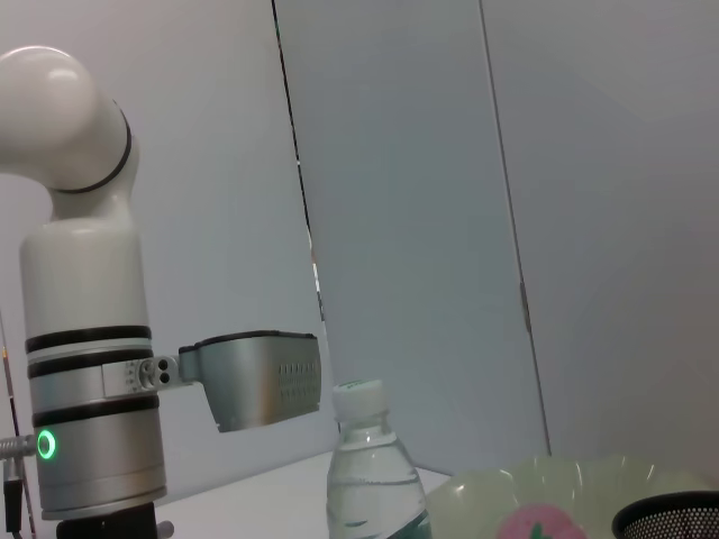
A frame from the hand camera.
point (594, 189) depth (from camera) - 56.4 cm.
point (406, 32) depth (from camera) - 73.1 cm.
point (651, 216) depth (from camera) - 52.6 cm.
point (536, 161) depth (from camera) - 60.9 cm.
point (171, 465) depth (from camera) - 87.0 cm.
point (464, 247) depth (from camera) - 70.6 cm.
